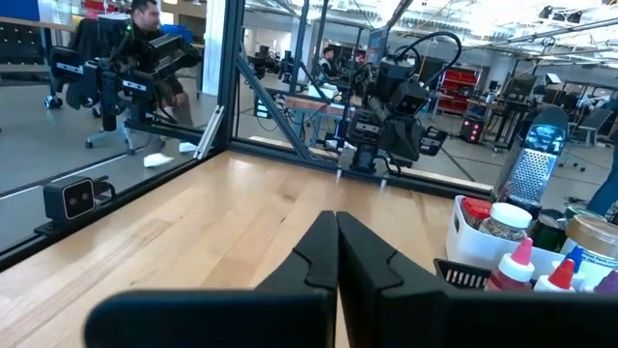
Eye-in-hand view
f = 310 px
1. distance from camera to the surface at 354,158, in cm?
about 75.8 centimeters
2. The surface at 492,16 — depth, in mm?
about 4234 millimeters
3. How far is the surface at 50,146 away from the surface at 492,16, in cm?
about 538.4 centimeters
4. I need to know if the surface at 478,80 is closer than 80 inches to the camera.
no
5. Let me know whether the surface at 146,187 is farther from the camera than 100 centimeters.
no
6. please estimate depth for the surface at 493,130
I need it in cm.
about 446.3 centimeters
